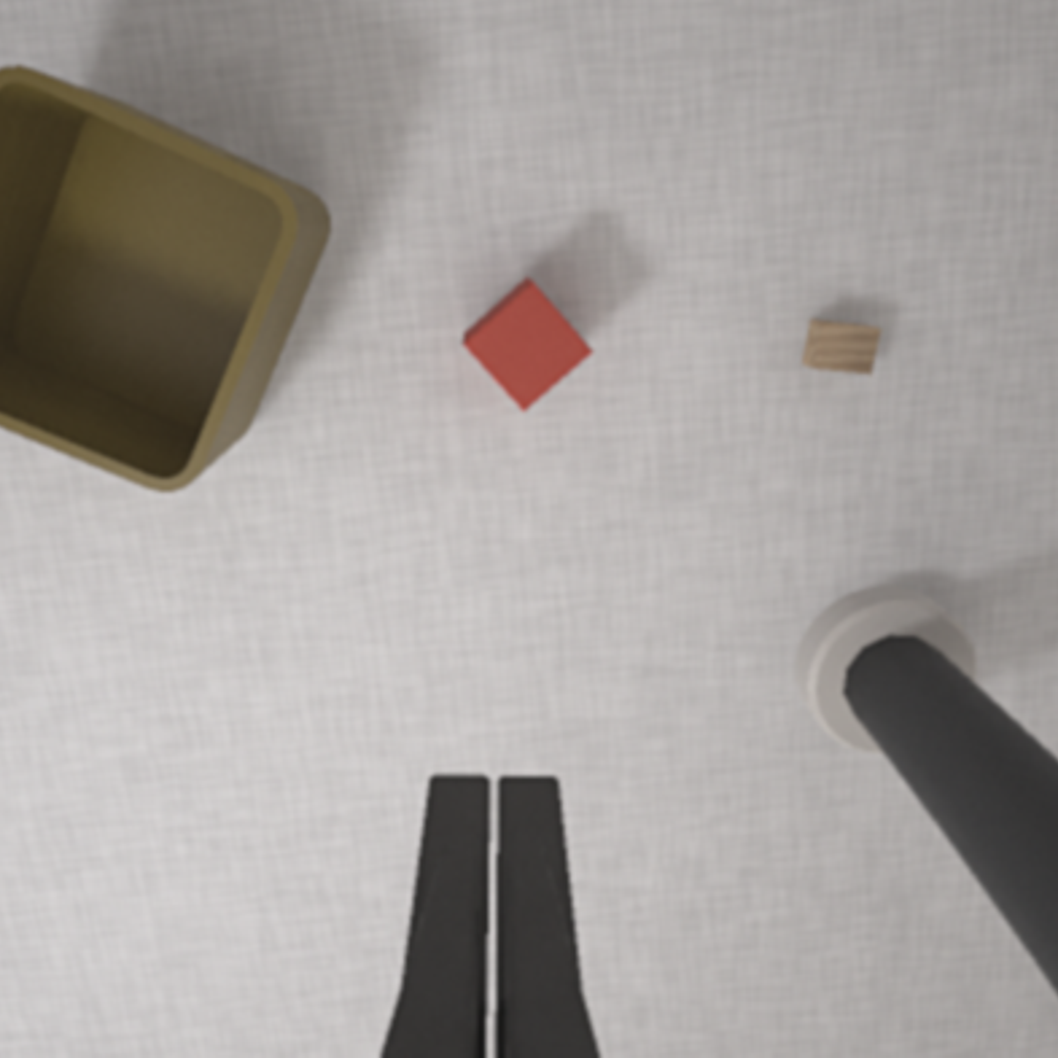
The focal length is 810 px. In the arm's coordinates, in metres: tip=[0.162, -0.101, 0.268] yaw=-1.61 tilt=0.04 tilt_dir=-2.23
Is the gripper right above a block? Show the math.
Block: pixel (526, 343)
Going straight down, the gripper lands at: (478, 394)
Offset right in the picture ≈ 0.021 m
Offset up in the picture ≈ 0.032 m
Picture right, in the arm's axes = (cos(yaw), sin(yaw)) = (cos(-1.61), sin(-1.61)) = (-0.039, -0.999)
Picture up, in the arm's axes = (-sin(yaw), cos(yaw)) = (0.999, -0.039)
Move = offset right × picture right + offset up × picture up = 0.021 × (-0.039, -0.999) + 0.032 × (0.999, -0.039) = (0.031, -0.022) m
Goal = tip + move = (0.162, -0.101) + (0.031, -0.022) = (0.193, -0.123) m
Length of the move = √(0.031² + (-0.022)²) = 0.038 m
Lined up (within 0.02 m)? 0.038 ≥ 0.02, so no
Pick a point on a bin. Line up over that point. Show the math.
Bin: pixel (106, 281)
Going straight down, the gripper lands at: (478, 394)
Offset right in the picture ≈ -0.177 m
Offset up in the picture ≈ 0.055 m
Picture right, in the arm's axes = (cos(yaw), sin(yaw)) = (cos(-1.61), sin(-1.61)) = (-0.039, -0.999)
Picture up, in the arm's axes = (-sin(yaw), cos(yaw)) = (0.999, -0.039)
Move = offset right × picture right + offset up × picture up = -0.177 × (-0.039, -0.999) + 0.055 × (0.999, -0.039) = (0.062, 0.175) m
Goal = tip + move = (0.162, -0.101) + (0.062, 0.175) = (0.224, 0.074) m
Length of the move = √(0.062² + 0.175²) = 0.186 m
Already lined up (within 0.02 m)? 0.186 ≥ 0.02, so no
